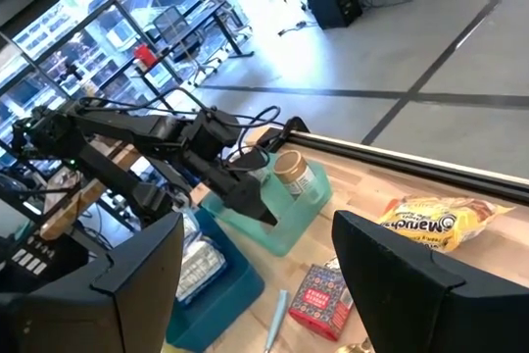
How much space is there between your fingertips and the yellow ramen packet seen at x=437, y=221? 353 millimeters
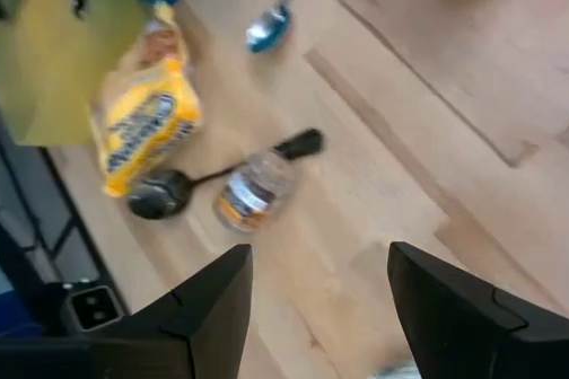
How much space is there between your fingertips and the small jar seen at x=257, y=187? 152 millimeters
